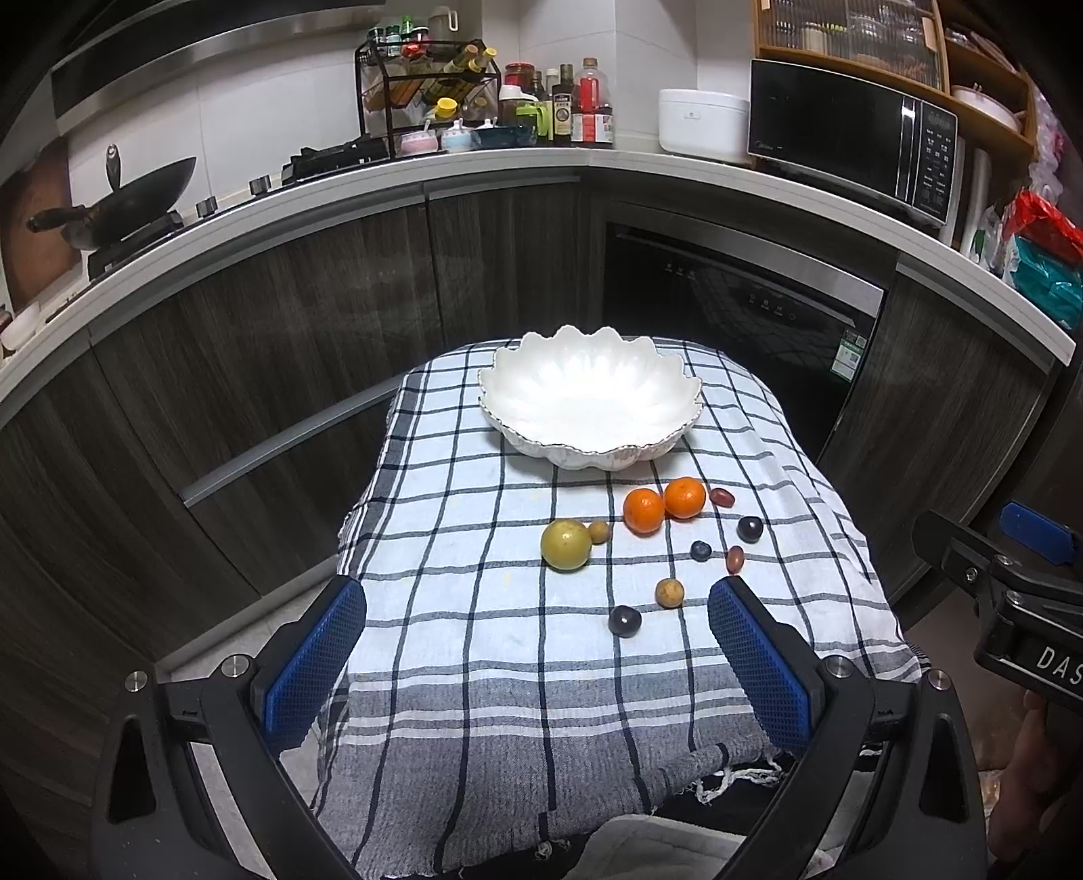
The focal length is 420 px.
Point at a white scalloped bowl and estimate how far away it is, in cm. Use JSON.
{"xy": [569, 399], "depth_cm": 58.7}
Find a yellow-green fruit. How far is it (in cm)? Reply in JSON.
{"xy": [566, 539], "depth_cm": 36.8}
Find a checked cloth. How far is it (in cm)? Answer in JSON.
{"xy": [487, 722], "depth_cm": 27.4}
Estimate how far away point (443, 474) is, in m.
0.48
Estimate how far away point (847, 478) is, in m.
0.63
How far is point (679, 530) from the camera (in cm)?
41.8
